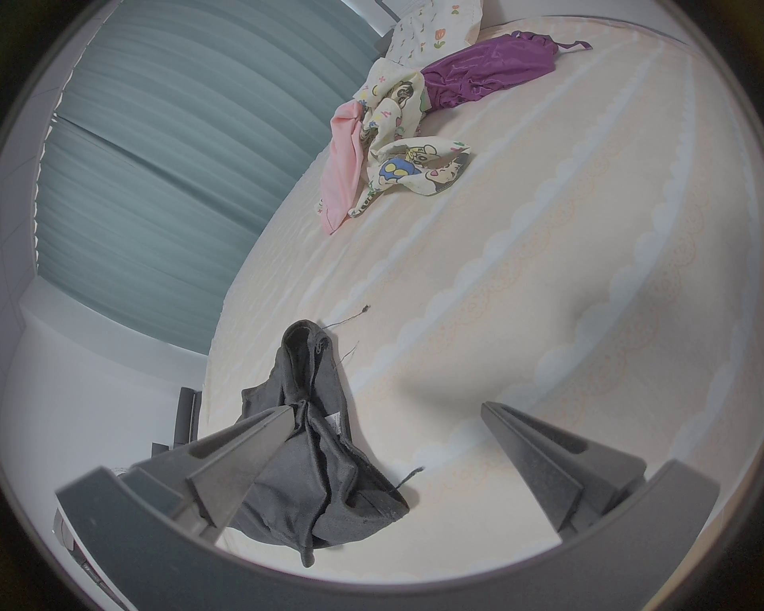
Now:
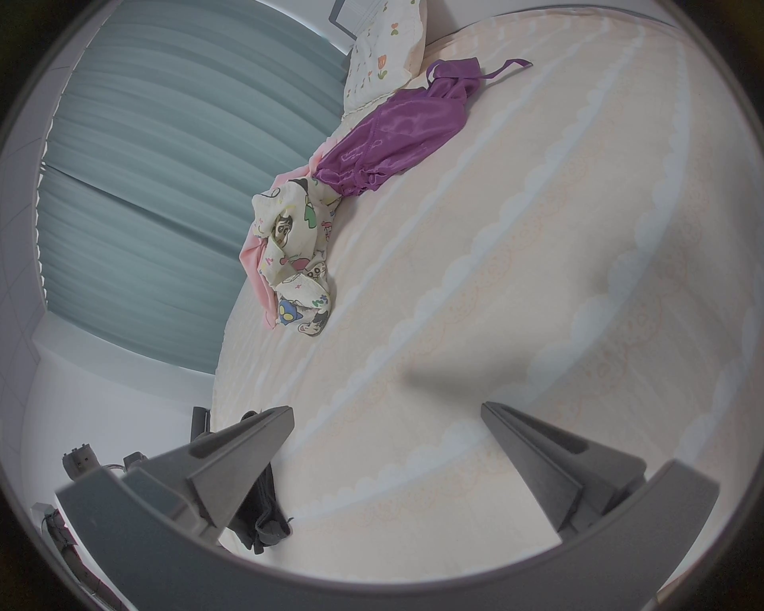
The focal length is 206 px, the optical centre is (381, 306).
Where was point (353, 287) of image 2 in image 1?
[494, 141]
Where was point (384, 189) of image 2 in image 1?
[491, 96]
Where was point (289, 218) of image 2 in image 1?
[411, 87]
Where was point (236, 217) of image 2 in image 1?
[249, 181]
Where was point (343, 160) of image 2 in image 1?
[454, 68]
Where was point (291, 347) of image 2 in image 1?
[388, 221]
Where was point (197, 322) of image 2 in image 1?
[193, 294]
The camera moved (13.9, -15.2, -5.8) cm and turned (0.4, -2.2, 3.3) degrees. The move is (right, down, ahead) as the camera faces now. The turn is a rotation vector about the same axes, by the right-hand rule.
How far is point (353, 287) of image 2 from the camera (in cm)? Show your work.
Match in image 1: (494, 141)
Lens distortion: too large to triangulate
Depth ≈ 21.3 cm
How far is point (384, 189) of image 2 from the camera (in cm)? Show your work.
Match in image 1: (491, 96)
Lens distortion: too large to triangulate
Depth ≈ 24.1 cm
